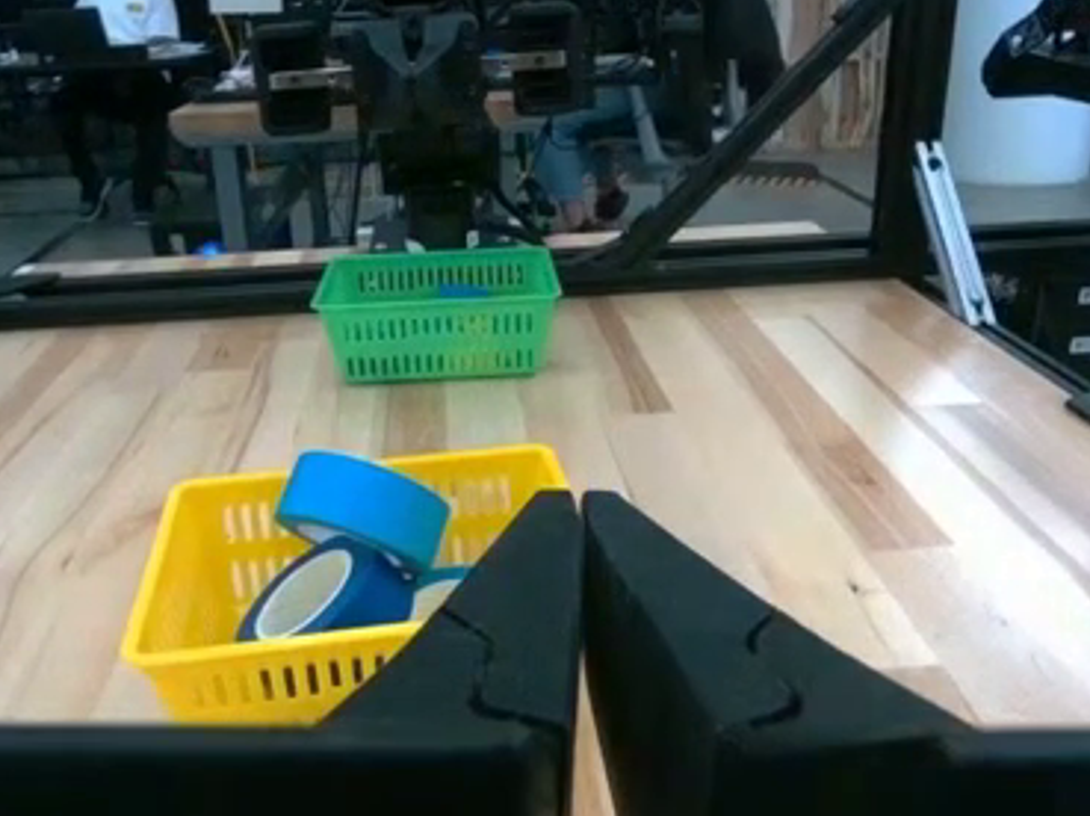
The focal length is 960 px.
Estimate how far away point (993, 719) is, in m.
0.321
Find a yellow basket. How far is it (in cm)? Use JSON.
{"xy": [273, 681], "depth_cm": 29.0}
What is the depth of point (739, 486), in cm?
47.3
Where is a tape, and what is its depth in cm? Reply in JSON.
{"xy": [352, 501], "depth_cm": 32.9}
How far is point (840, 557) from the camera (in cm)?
41.3
